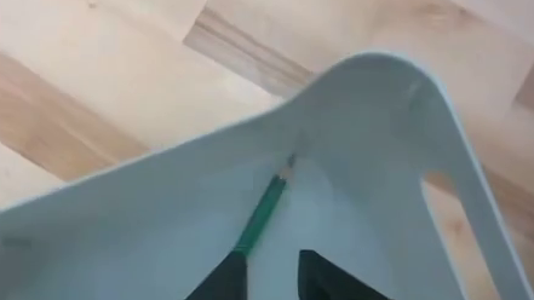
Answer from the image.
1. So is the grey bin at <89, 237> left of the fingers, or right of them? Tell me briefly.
Looks like left.
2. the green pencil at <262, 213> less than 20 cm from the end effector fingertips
Yes.
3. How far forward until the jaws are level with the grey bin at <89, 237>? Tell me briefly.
The grey bin at <89, 237>: 7.4 cm.
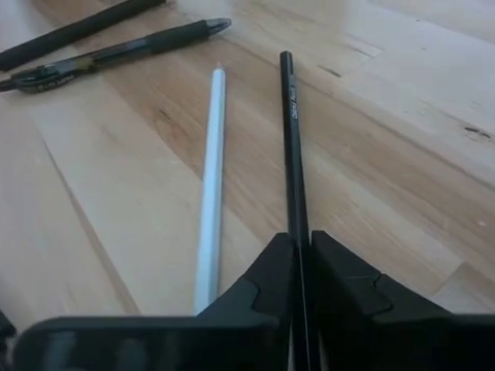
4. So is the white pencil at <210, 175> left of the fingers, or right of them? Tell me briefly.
Looks like left.
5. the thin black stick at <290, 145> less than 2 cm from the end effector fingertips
No.
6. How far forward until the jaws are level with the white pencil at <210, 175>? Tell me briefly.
The white pencil at <210, 175>: 3.2 cm.
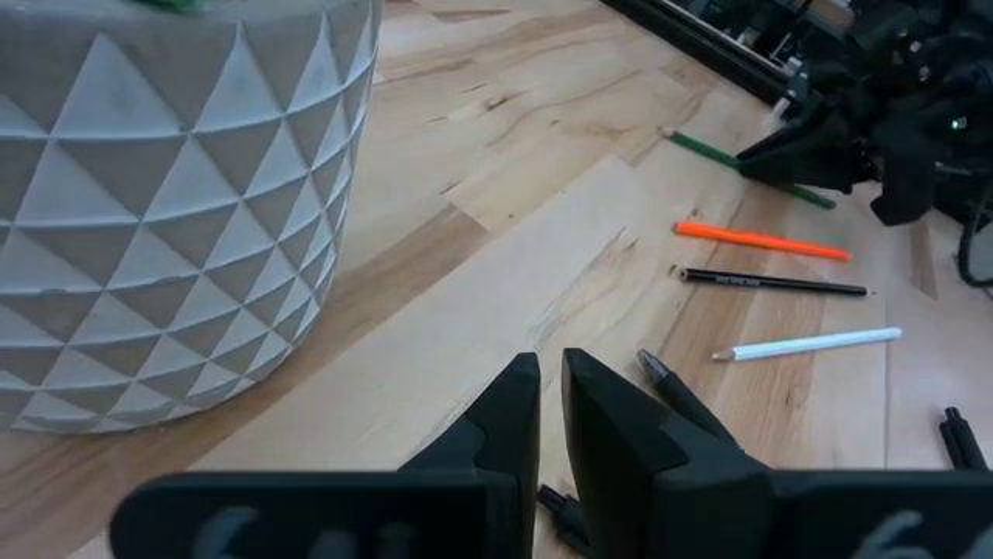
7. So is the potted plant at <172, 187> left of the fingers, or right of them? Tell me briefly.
Looks like left.
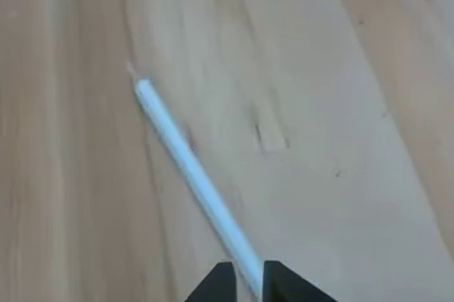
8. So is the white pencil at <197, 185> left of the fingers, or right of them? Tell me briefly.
Looks like left.
